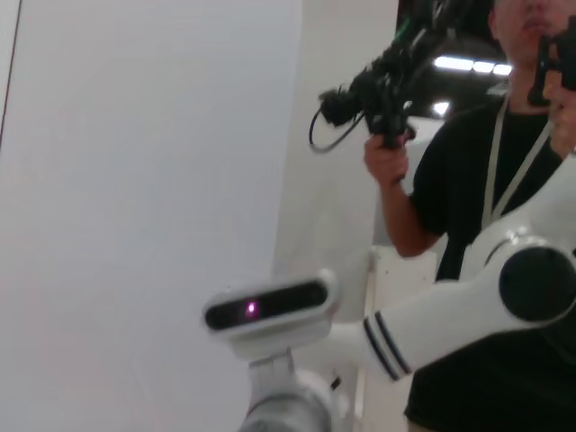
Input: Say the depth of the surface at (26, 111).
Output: Roughly 76.1 centimetres.
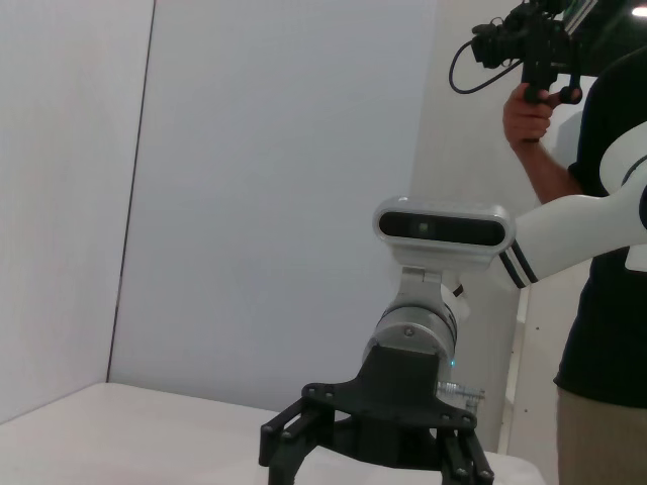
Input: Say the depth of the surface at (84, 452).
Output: Roughly 61.6 centimetres.
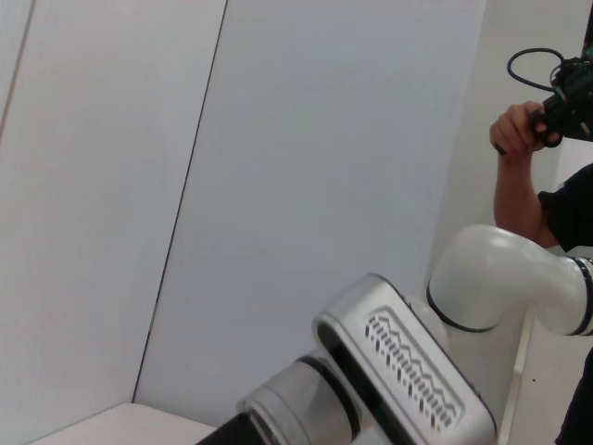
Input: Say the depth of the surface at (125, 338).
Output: Roughly 80.0 centimetres.
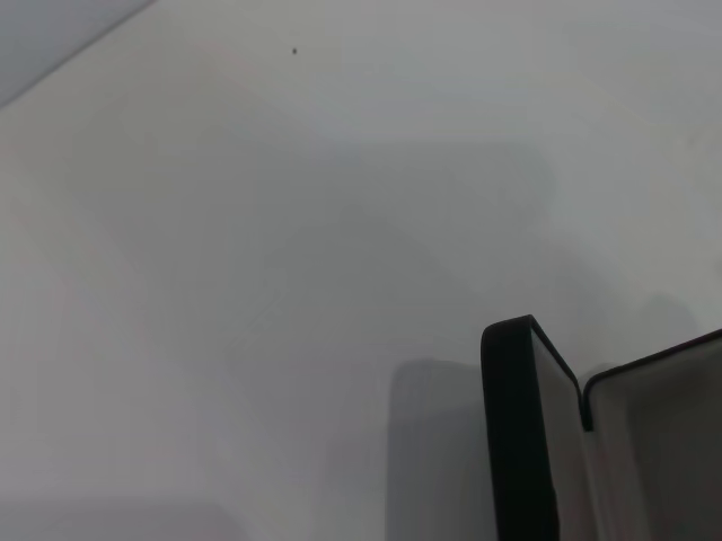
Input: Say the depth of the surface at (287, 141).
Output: Roughly 30.3 centimetres.
